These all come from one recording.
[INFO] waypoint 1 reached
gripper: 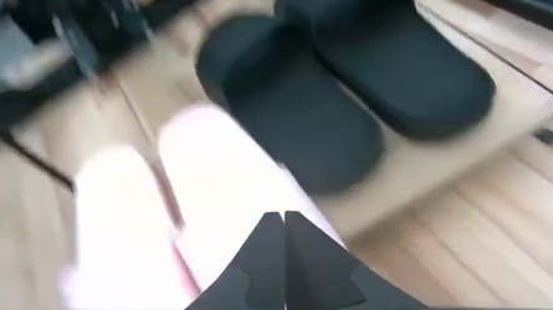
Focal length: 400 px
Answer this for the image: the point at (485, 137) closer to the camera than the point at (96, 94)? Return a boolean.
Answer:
true
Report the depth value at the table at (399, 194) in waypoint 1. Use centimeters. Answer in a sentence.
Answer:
The table at (399, 194) in waypoint 1 has a depth from the camera of 30.8 cm.
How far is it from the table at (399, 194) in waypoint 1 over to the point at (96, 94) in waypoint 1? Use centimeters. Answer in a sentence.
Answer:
As the crow flies, the table at (399, 194) in waypoint 1 to the point at (96, 94) in waypoint 1 is 46.8 cm.
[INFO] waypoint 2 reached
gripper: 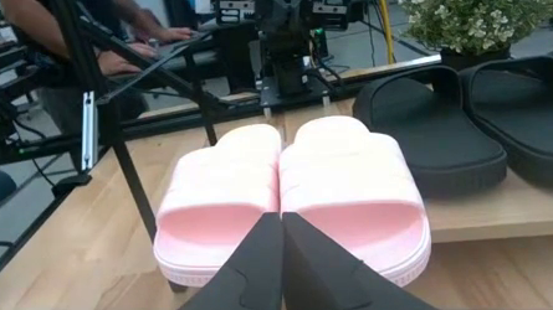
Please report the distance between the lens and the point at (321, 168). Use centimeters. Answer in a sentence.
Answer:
Looking through the camera, the point at (321, 168) is about 28.9 cm away.
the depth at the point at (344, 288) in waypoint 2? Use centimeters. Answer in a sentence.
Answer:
Relative to the camera, the point at (344, 288) in waypoint 2 sits at a depth of 6.6 cm.
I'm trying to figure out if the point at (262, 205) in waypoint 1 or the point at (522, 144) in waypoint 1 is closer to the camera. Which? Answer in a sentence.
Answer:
Between the point at (522, 144) in waypoint 1 and the point at (262, 205) in waypoint 1, the nearer to the camera turns out to be the point at (262, 205) in waypoint 1.
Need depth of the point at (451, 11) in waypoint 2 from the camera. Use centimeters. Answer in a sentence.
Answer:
The distance from the camera to the point at (451, 11) in waypoint 2 is 52.4 cm.
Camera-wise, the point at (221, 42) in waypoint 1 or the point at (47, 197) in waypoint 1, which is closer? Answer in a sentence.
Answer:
Of the point at (221, 42) in waypoint 1 and the point at (47, 197) in waypoint 1, the shallower in depth is the point at (221, 42) in waypoint 1.
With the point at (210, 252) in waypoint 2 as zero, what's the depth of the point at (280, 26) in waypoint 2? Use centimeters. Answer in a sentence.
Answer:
The point at (280, 26) in waypoint 2 sits deeper in the scene than the point at (210, 252) in waypoint 2, by 28.1 cm.
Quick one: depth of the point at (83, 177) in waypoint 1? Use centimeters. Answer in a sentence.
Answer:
In camera coordinates, the point at (83, 177) in waypoint 1 has a depth of 37.4 cm.
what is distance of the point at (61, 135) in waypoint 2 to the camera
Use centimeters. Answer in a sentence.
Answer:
From where the picture was taken, the point at (61, 135) in waypoint 2 is about 82.2 cm away.
